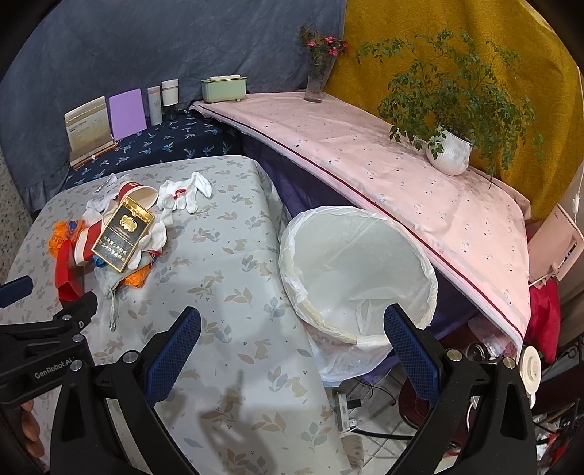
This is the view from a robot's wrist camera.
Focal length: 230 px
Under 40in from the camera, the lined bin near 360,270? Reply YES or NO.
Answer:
YES
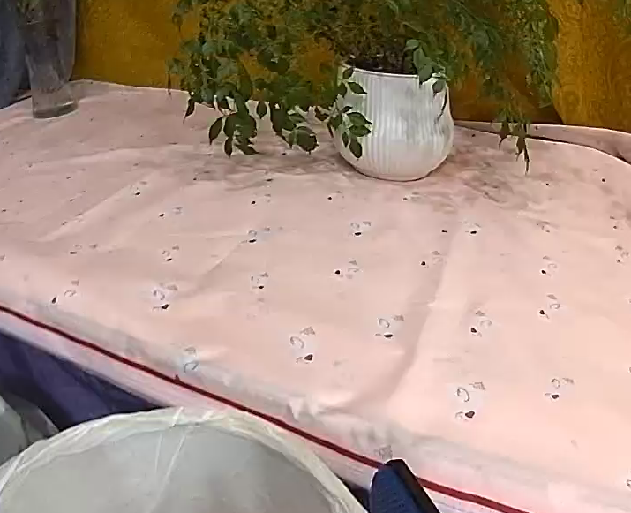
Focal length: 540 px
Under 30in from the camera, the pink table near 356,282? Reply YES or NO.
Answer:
YES
